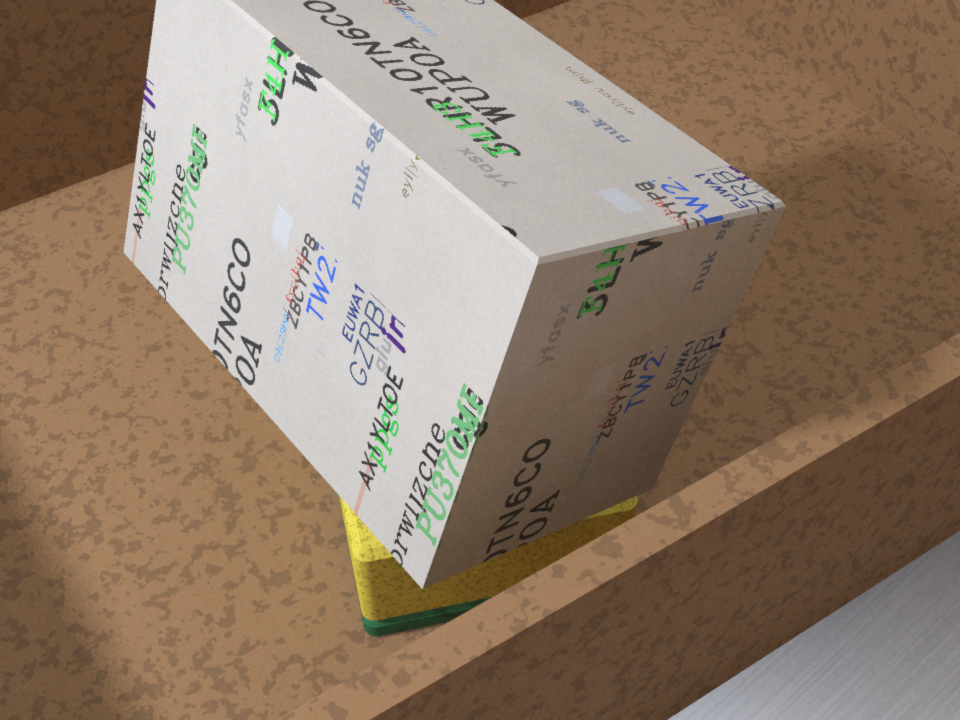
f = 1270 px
For the surface at (412, 601) and the surface at (573, 452), how much farther from the camera is the first? No need to be exact. Tell me briefly. by 4 centimeters
Which one's nearer, the surface at (300, 498) or the box at pixel (438, 257)? Answer in a sentence. The box at pixel (438, 257) is closest.
What's the distance to the surface at (655, 704) from the camera position? No need to be exact. Answer in a sentence. The camera is 27 centimeters from the surface at (655, 704).
Tell me how far into the scene the surface at (43, 416) sits, measured from the camera. No need to be exact. Answer in a sentence. It's 34 centimeters away.
What's the depth of the surface at (542, 296) in this frame? No need to be exact. Tell me briefly. Around 21 centimeters.
Give me the depth of the surface at (482, 408). No need to be exact. Tell me briefly. Roughly 22 centimeters.
If you measured straight from the box at pixel (438, 257) to the surface at (300, 498) with a ruler, what would you get? No need to be exact. Tell me briefly. Just about 13 centimeters.
